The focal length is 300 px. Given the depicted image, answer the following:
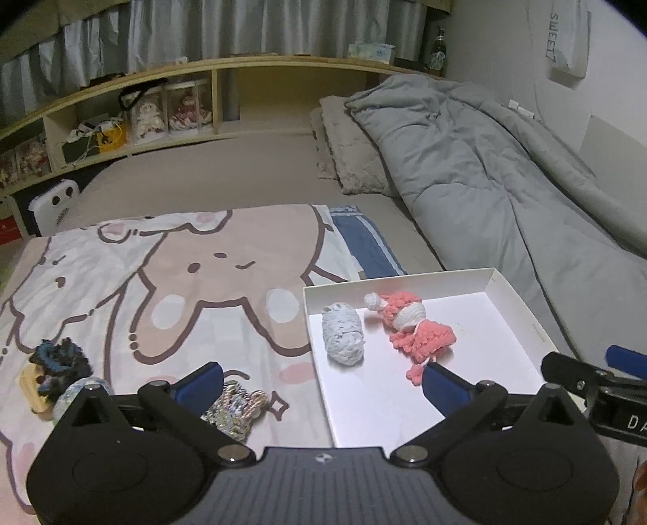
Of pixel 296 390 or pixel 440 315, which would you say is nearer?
pixel 296 390

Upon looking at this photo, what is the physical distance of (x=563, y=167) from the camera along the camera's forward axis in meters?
0.49

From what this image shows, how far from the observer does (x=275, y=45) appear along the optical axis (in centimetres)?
93.7

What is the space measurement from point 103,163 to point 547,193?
1.41 meters

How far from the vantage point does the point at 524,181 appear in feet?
1.64

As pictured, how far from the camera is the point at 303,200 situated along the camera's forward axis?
681 millimetres

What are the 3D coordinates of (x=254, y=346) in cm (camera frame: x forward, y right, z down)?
(36.6, -8.5, 6.4)

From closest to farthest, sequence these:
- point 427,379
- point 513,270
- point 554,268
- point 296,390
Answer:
1. point 427,379
2. point 296,390
3. point 554,268
4. point 513,270

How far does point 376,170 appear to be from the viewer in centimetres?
71.8

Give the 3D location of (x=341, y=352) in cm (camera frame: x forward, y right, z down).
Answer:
(33.0, 2.0, 6.4)

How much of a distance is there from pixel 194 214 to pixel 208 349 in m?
0.33

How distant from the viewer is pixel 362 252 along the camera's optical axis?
0.51 metres

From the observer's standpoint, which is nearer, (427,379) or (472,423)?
(472,423)

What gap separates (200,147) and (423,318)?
902 mm

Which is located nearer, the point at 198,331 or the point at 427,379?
the point at 427,379

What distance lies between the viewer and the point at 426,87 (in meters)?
0.67

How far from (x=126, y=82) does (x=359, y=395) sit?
113.3 cm

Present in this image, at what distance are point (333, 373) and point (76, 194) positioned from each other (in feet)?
3.78

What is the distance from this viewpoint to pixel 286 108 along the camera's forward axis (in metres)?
1.10

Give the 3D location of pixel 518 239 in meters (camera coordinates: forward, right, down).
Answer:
(0.433, 0.335, -0.096)

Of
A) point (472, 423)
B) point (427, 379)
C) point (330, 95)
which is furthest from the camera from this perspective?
point (330, 95)

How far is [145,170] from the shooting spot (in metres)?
0.74

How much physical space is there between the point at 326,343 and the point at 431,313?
171mm
